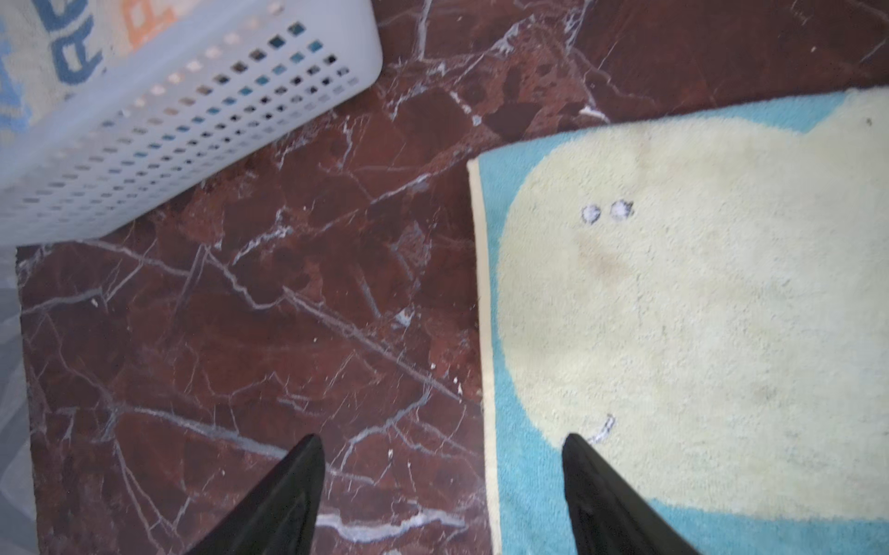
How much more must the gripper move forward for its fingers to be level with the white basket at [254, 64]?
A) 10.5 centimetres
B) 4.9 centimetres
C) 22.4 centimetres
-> A
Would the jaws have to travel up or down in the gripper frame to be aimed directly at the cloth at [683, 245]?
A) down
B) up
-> B
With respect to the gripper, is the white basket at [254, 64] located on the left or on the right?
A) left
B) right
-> A
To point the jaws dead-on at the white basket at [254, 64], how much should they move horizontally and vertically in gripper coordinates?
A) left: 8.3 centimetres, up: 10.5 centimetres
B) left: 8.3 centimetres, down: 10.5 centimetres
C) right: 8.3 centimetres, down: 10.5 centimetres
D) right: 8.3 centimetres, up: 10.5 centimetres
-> A
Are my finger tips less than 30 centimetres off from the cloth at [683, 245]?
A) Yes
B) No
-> A
